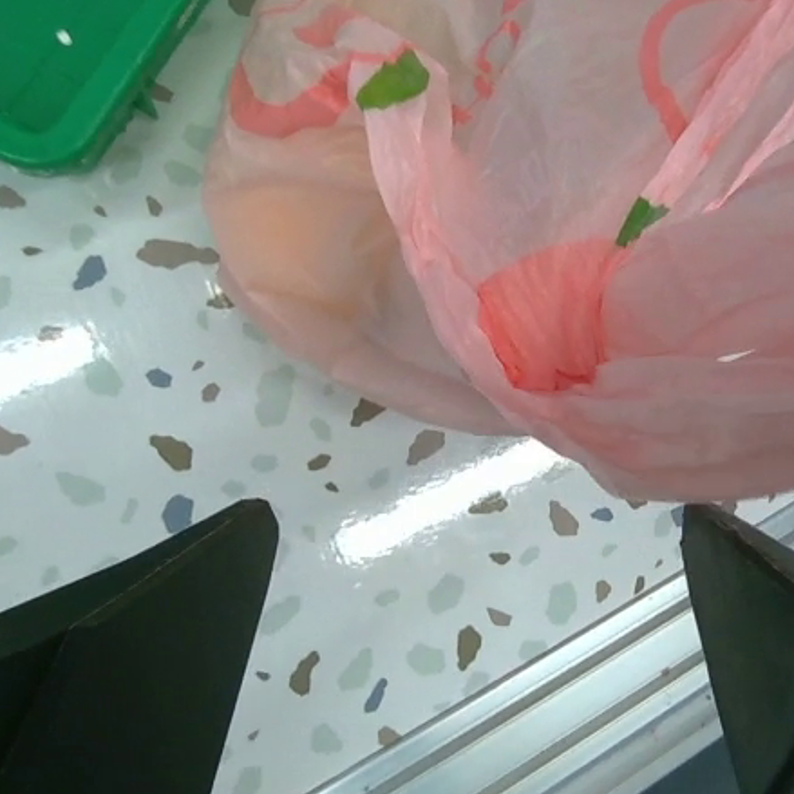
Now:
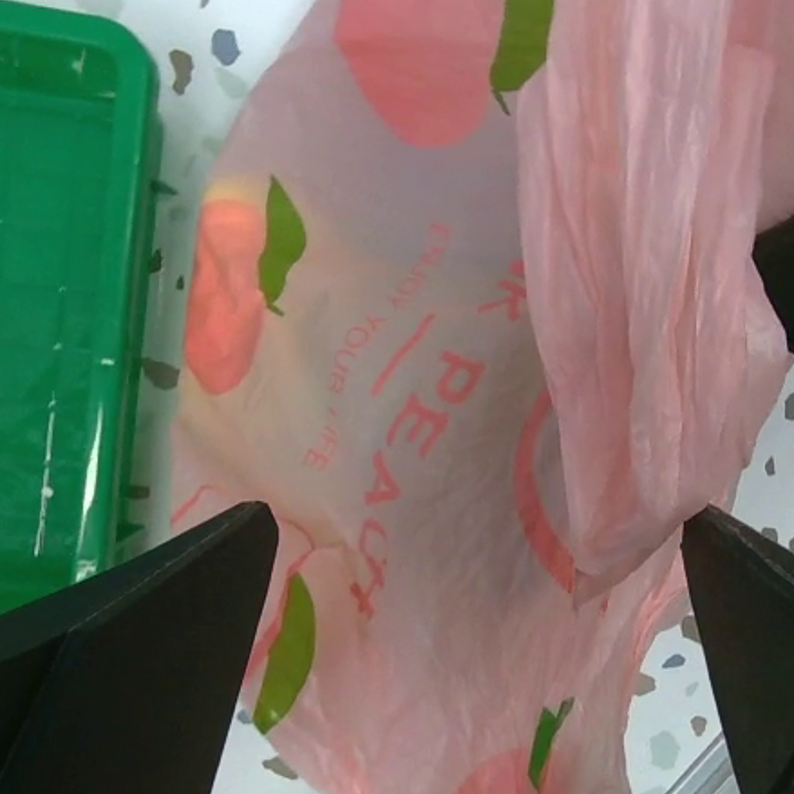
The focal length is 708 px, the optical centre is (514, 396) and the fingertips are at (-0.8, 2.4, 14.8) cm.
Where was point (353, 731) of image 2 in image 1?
[434, 188]
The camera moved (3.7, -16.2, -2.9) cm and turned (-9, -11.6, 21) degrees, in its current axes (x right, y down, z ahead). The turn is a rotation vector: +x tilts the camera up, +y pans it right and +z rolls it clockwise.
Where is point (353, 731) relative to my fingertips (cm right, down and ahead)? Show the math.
Same point in image 1: (434, 188)
Lens distortion: small
With the camera's turn undone = (434, 188) rotated by (9, 11.6, -21) degrees = (481, 85)
Parallax in y = 85 - 731 = -646 px
Pixels from centre = 85 - 396 = -311 px
Depth = (focal length * move down - pixels from centre * move ahead) / parallax = (708 * (-16.2) - (-311) * (-2.9)) / (-646) = (-11469.6 - 901.9) / (-646) = -12371.5 / (-646) = 19.2 cm
Right of the camera = (x - centre x) * depth / focal length = (353 - 514) * 19.2 / 708 = -4.4 cm
Down from the camera = (y - centre y) * depth / focal length = (731 - 396) * 19.2 / 708 = 9.1 cm
Offset = (right, down, depth) - fingertips = (-4.4, 9.1, 19.2) - (-0.8, 2.4, 14.8) = (-3.6, 6.7, 4.4) cm
Between the fingers? no
